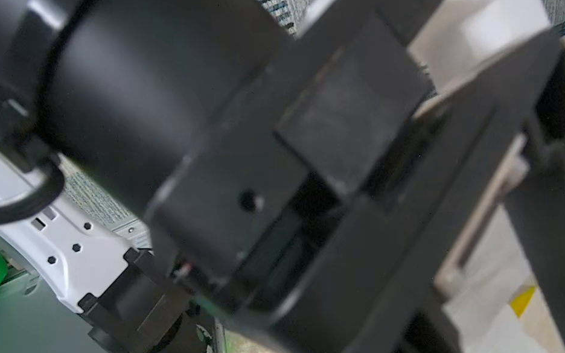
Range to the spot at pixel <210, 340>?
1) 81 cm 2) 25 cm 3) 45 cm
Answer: 3)
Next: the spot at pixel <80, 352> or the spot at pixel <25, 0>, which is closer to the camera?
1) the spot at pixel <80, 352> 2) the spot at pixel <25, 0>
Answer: 2)
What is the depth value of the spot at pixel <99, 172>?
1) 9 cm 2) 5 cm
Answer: 1)
